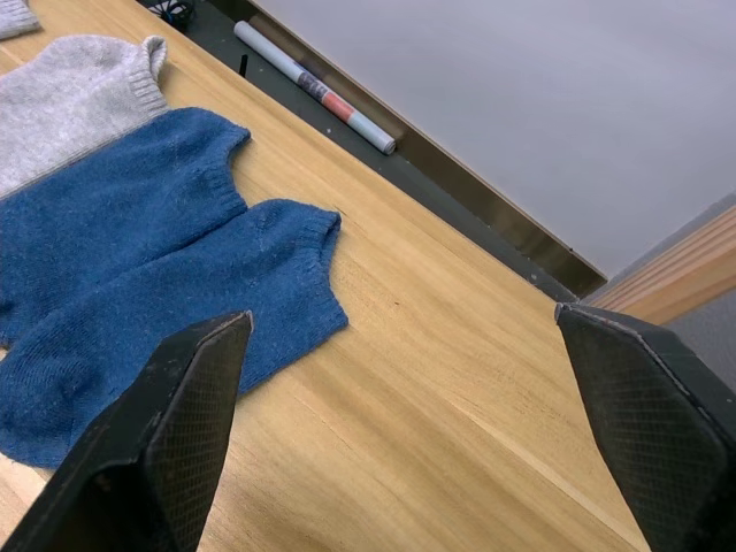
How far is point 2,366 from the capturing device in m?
0.164

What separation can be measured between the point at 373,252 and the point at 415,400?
0.085 m

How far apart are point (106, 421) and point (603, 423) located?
84mm

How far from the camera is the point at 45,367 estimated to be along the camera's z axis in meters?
0.170

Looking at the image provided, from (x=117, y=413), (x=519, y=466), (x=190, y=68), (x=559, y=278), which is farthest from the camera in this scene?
(x=559, y=278)

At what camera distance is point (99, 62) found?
27.2 centimetres

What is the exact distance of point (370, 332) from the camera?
0.750ft

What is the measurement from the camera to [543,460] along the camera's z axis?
8.45 inches

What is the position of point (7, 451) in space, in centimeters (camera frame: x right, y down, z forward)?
(-12.6, 6.3, 15.4)

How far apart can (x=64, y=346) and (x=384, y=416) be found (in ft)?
0.453

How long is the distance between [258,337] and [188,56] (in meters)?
0.215

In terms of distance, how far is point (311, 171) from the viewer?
274 millimetres

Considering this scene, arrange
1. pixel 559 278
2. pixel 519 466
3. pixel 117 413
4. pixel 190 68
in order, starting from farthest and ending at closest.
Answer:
1. pixel 559 278
2. pixel 190 68
3. pixel 519 466
4. pixel 117 413

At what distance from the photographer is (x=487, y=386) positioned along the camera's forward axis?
0.228m

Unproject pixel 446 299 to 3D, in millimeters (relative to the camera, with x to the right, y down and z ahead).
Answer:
(44, 16, 250)

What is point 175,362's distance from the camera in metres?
0.070

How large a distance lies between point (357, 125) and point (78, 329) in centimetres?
107.2

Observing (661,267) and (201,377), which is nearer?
(201,377)

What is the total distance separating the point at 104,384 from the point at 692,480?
0.190m

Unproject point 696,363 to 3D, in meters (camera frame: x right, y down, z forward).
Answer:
(0.051, 0.014, 0.068)

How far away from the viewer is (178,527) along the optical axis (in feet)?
0.212

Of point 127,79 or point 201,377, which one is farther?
point 127,79

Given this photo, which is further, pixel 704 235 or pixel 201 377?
pixel 704 235
